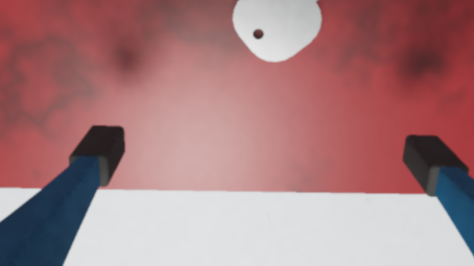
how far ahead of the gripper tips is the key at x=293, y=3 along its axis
0.023 m
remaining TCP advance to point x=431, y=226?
0.029 m
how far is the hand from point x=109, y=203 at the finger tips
0.078 m
